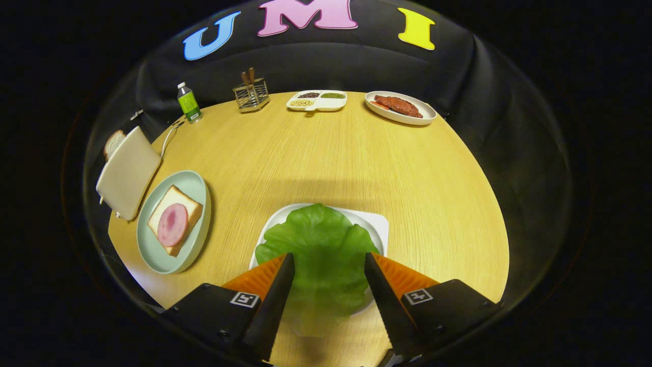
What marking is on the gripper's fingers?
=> Black-and-white square tags
Estimate how far from the lens the white tray near (376,224) is. Answer in cm.
=> 18.7 cm.
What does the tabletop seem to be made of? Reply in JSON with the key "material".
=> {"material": "wood"}
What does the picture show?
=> A robotic gripper is at a wooden table set with lettuce, bread with a pink slice on top, other dishes of food, a toaster and a bottle, with colorful letters on the dark backdrop behind.
Along the viewing direction, how far away is pixel (390,142) in cm?
=> 30.2 cm.
